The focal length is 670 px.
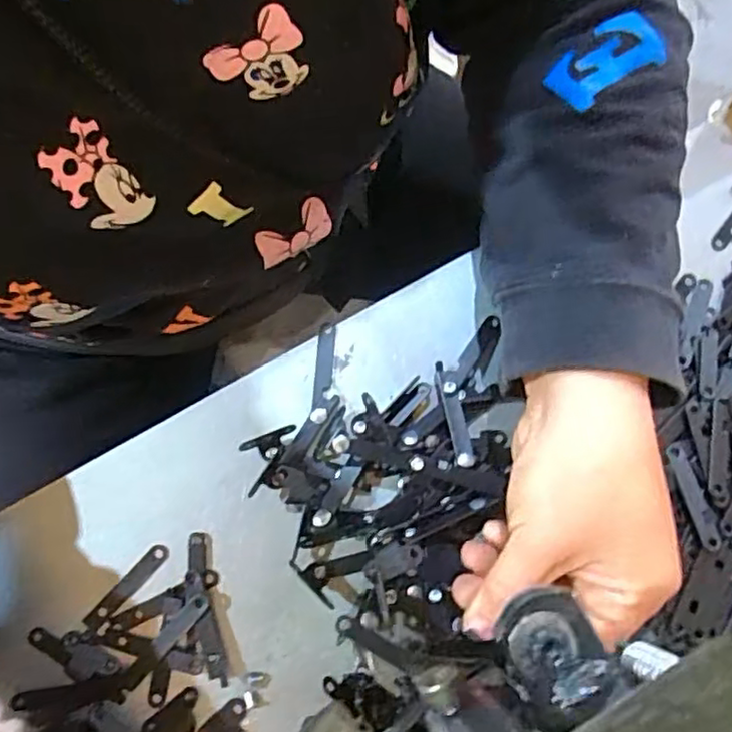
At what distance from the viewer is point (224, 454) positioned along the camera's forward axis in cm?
32.9

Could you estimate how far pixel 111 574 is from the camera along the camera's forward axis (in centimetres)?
31.5

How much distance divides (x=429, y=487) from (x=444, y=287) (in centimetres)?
10.6

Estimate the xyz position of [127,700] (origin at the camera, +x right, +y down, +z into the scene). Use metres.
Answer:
(-0.111, 0.156, 0.304)

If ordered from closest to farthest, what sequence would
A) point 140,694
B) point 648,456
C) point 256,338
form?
point 648,456, point 140,694, point 256,338

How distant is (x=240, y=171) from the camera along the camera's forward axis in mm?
318

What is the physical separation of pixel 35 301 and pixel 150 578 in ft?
0.471

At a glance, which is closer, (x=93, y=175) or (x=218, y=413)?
(x=93, y=175)

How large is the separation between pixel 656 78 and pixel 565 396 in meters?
0.142

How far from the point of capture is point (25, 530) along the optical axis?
0.316 meters

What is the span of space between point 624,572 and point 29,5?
0.936ft

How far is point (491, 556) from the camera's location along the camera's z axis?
293mm

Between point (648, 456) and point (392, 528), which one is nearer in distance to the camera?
point (648, 456)

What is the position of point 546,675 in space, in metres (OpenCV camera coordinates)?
(0.047, 0.082, 0.180)

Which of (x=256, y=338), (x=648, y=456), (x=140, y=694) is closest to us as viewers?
(x=648, y=456)

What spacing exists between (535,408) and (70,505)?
0.734 ft

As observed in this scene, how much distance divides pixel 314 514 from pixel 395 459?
1.86 inches

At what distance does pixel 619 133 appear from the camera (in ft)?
0.936

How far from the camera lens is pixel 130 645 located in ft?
1.021

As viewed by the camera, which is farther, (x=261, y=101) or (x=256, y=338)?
(x=256, y=338)

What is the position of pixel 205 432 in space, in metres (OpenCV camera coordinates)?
(-0.081, 0.033, 0.331)

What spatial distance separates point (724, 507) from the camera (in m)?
0.335

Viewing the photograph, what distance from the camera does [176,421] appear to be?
33.1cm
